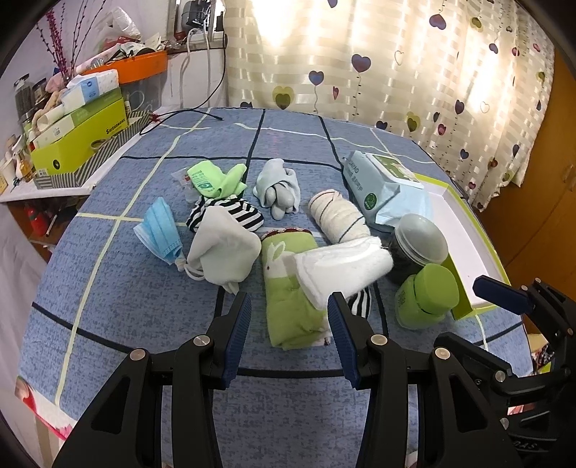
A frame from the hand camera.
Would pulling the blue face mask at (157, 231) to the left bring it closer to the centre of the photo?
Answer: no
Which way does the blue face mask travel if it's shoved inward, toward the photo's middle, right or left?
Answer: right
